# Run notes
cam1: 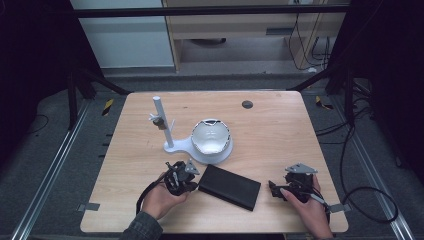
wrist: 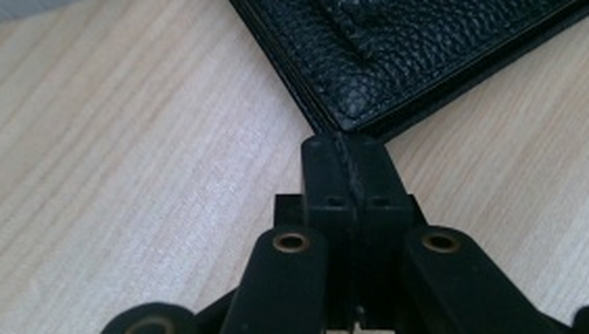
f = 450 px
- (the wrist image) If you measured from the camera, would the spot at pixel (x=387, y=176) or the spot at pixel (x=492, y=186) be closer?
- The spot at pixel (x=387, y=176).
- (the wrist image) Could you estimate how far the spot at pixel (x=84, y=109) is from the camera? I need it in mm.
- 136 millimeters.
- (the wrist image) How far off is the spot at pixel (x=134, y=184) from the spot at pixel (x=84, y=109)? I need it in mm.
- 28 millimeters.
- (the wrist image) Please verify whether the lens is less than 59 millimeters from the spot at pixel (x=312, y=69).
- No.
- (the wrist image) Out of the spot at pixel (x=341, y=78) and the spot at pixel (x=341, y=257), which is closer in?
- The spot at pixel (x=341, y=257).
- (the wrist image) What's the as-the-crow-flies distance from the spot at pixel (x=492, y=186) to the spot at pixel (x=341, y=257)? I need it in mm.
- 72 millimeters.
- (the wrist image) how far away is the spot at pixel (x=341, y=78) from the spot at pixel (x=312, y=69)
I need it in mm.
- 8 millimeters.
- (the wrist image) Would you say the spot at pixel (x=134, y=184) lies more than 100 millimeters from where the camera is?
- Yes.
